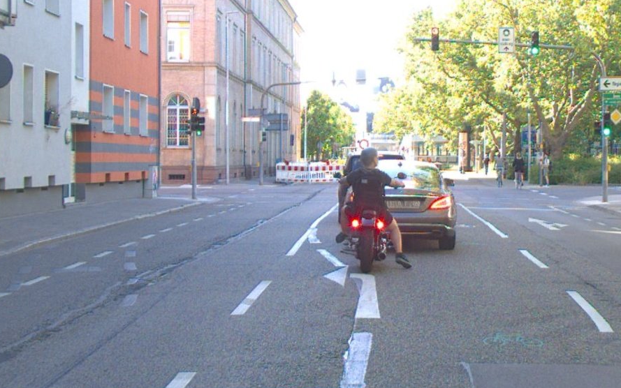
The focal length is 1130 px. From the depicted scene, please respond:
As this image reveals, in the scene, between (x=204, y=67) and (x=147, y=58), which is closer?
(x=147, y=58)

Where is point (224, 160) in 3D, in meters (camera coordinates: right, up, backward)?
(-4.68, 1.72, -62.34)

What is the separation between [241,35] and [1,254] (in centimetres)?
5205

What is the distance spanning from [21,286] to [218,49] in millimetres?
47926

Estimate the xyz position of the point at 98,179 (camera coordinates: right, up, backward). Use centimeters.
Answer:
(-615, 41, -3356)

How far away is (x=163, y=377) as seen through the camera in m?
8.11

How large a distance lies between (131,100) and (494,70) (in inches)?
1357

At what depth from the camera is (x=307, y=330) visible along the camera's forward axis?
10.1 metres

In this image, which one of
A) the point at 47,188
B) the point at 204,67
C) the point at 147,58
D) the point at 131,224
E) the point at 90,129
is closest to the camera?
the point at 131,224

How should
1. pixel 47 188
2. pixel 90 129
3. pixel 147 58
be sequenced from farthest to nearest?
pixel 147 58 > pixel 90 129 > pixel 47 188

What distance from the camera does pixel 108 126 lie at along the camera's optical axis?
3560cm

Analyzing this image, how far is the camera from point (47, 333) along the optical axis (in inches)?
414

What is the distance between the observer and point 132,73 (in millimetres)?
37781

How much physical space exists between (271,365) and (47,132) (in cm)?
2130

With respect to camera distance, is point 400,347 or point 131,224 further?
point 131,224

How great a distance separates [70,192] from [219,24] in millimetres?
30474

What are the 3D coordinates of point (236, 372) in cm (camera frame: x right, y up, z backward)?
(-53, -123, -825)

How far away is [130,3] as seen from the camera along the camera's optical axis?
37462 mm

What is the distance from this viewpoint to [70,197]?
32396 millimetres

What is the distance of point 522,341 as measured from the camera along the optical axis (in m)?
9.48

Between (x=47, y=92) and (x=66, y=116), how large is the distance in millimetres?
1650

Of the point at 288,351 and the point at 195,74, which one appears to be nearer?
the point at 288,351

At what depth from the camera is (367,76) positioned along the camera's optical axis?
62247 millimetres
